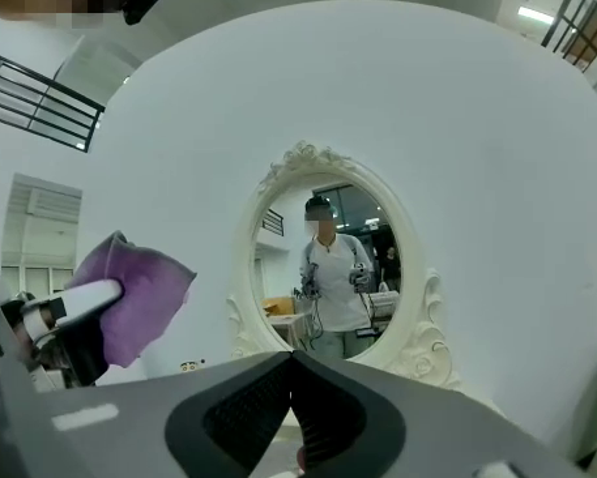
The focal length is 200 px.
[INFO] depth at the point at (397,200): 19 in.
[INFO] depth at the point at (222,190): 27 in.
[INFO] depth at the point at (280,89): 27 in.
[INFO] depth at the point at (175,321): 26 in.
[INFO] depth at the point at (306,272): 24 in.
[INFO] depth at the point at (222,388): 2 in.
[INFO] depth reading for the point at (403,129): 21 in.
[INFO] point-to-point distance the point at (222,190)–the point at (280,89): 18 in.
